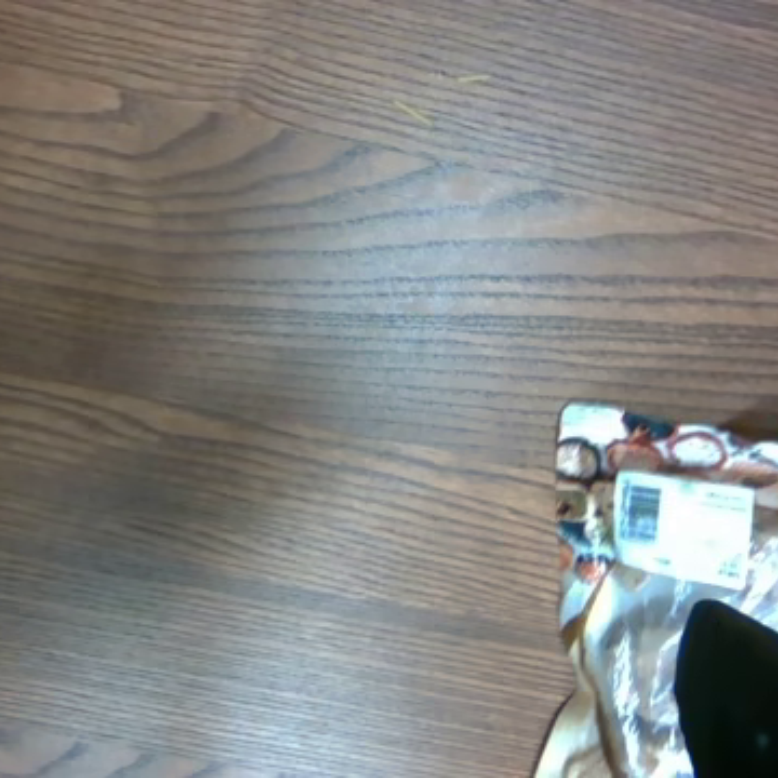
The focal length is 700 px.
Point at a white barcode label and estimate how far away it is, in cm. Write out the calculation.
Pixel: (681, 519)
Endpoints: (615, 519), (750, 539)
Size in pixels = √((750 - 615)² + (539 - 519)²) = 136 px
Actual size ≈ 5.9 cm
Depth = focal length · actual size / size in pixels = 700 · 5.9 / 136 = 30.4 cm
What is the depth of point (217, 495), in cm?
30.7
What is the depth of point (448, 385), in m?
0.305
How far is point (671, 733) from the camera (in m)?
0.088
